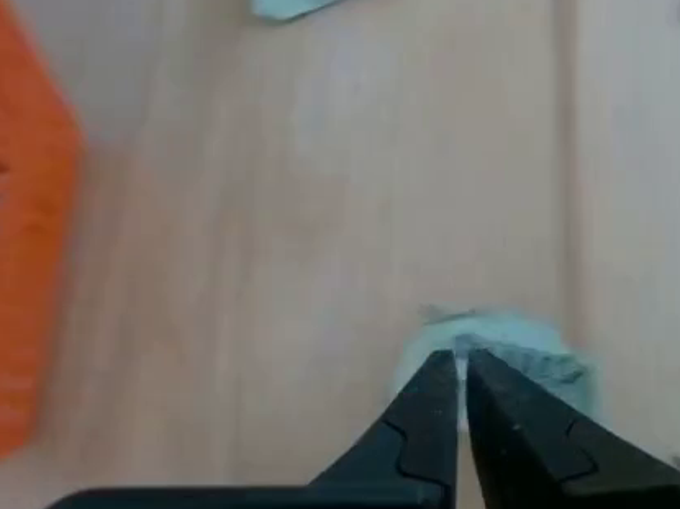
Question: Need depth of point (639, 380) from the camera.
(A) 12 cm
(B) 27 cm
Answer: (A)

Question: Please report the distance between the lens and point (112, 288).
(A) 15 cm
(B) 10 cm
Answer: (A)

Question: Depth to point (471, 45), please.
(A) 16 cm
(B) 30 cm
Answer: (A)

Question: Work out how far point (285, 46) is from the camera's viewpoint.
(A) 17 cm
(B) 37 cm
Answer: (A)

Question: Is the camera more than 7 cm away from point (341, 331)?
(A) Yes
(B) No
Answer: (A)

